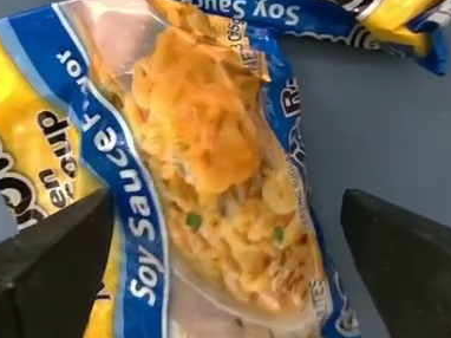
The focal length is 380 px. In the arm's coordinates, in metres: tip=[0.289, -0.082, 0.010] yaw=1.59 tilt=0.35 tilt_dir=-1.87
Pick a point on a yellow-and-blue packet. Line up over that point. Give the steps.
Yellow-and-blue packet: pixel (203, 169)
Going straight down, the gripper lands at: (229, 205)
Error right in the picture ≈ -0.002 m
Error up in the picture ≈ 0.016 m
Picture right, in the arm's axes = (cos(yaw), sin(yaw)) = (cos(1.59), sin(1.59)) = (-0.019, 1.000)
Picture up, in the arm's axes = (-sin(yaw), cos(yaw)) = (-1.000, -0.019)
Move = error right * picture right + error up * picture up = -0.002 * (-0.019, 1.000) + 0.016 * (-1.000, -0.019) = (-0.016, -0.002) m
New position = tip + move = (0.289, -0.082) + (-0.016, -0.002) = (0.273, -0.084) m
Distance to move = sqrt((-0.016)^2 + (-0.002)^2) = 0.016 m
Lined up before moving (within 0.02 m)? 0.016 < 0.02, so yes
